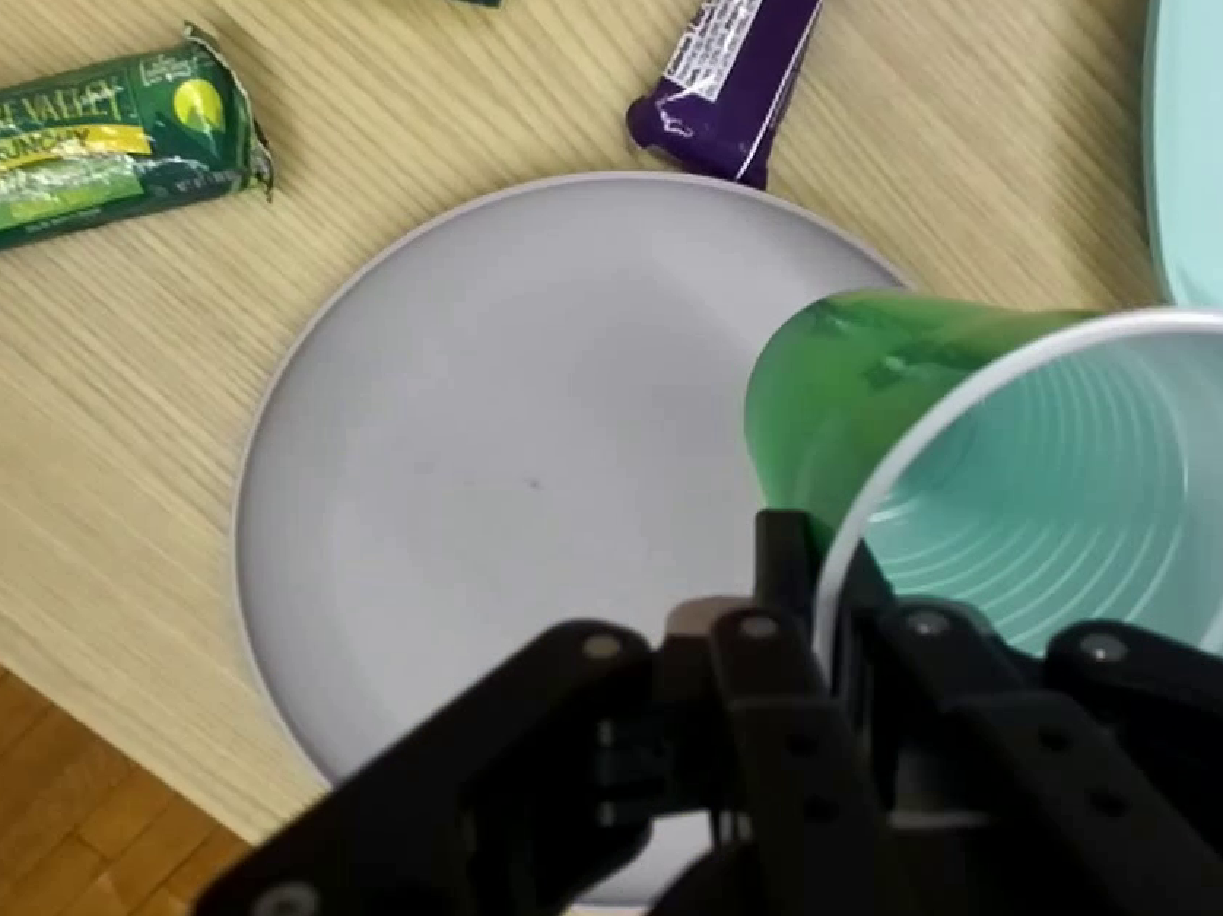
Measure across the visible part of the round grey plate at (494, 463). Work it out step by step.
True span ≈ 23.9 cm
Edges: (235, 570), (890, 265)
Span in the image = √((890 − 235)² + (570 − 265)²) = 723 px
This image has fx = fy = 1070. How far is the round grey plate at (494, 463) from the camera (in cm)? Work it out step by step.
Depth = focal length × true span ÷ span in the image = 1070 × 23.9 ÷ 723 = 35.4 cm
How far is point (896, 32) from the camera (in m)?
0.325
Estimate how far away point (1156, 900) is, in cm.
7.8
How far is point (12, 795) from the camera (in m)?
1.263
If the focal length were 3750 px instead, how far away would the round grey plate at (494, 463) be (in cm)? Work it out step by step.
Depth = focal length × true span ÷ span in the image = 3750 × 23.9 ÷ 723 = 124.0 cm
